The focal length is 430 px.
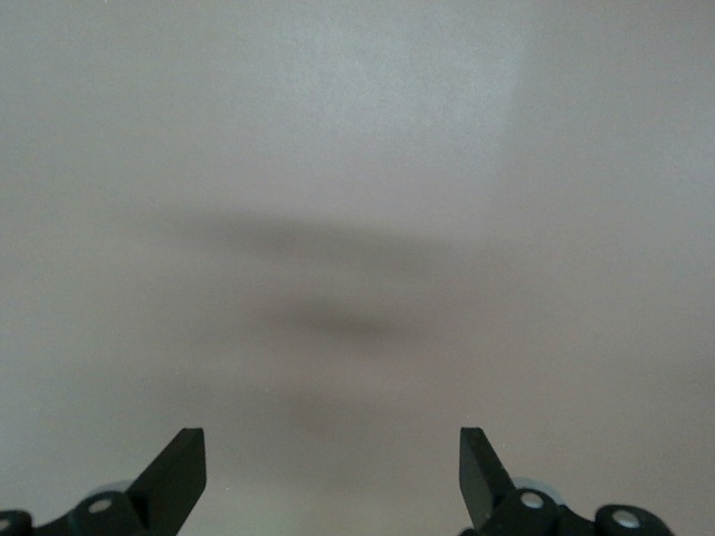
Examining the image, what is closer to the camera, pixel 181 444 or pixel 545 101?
pixel 181 444

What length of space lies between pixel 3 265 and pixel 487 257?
0.508 meters

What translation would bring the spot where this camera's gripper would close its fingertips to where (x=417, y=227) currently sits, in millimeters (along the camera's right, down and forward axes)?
(68, -109, 280)

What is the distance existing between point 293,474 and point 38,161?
17.27 inches

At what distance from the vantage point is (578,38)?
0.398m

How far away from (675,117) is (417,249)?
28.0cm

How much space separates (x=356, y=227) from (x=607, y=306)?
288 millimetres

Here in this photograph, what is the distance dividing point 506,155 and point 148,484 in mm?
409

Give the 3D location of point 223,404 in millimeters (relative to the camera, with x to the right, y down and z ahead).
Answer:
(-158, 153, 499)

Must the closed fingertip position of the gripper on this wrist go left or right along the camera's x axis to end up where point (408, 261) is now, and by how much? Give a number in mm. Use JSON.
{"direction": "right", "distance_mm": 60}

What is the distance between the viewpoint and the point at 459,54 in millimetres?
401

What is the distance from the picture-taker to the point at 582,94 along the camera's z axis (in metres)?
0.411

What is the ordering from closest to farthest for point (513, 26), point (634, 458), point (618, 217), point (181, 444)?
point (181, 444) → point (513, 26) → point (618, 217) → point (634, 458)

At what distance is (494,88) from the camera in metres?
0.409

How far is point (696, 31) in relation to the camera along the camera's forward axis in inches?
15.63

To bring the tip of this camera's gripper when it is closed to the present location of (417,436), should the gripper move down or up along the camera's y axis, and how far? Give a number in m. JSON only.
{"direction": "down", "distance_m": 0.132}

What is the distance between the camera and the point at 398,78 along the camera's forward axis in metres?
0.406

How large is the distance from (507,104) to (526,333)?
242 millimetres

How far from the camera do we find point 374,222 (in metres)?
0.443

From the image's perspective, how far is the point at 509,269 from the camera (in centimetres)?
45.8

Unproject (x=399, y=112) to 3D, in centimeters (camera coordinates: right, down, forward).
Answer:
(3.7, -15.4, 41.4)

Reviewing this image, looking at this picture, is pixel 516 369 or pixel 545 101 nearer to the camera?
pixel 545 101

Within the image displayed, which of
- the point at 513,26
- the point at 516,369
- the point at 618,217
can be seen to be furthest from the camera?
the point at 516,369

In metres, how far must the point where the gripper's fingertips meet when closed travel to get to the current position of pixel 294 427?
0.371

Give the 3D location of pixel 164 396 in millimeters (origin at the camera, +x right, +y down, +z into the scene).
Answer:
(-226, 143, 495)

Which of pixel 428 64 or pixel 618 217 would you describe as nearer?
pixel 428 64

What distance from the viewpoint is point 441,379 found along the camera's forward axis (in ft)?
1.616
